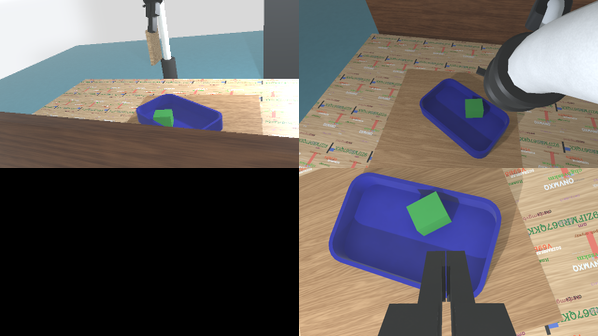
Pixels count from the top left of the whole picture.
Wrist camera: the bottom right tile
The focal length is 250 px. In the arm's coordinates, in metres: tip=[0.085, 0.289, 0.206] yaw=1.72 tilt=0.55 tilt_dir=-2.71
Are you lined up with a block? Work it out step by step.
Block: at (428, 214)
Going straight down, the gripper lands at: (474, 280)
Offset right in the picture: about -0.071 m
Offset up in the picture: about 0.113 m
Picture right, in the arm's axes = (cos(yaw), sin(yaw)) = (cos(1.72), sin(1.72)) = (-0.149, 0.989)
Picture up, in the arm's axes = (-sin(yaw), cos(yaw)) = (-0.989, -0.149)
Move = offset right * picture right + offset up * picture up = -0.071 * (-0.149, 0.989) + 0.113 * (-0.989, -0.149) = (-0.101, -0.087) m
Goal = tip + move = (0.085, 0.289) + (-0.101, -0.087) = (-0.016, 0.202) m
Length of the move = sqrt((-0.101)^2 + (-0.087)^2) = 0.133 m
Lined up (within 0.02 m)? 0.133 >= 0.02, so no
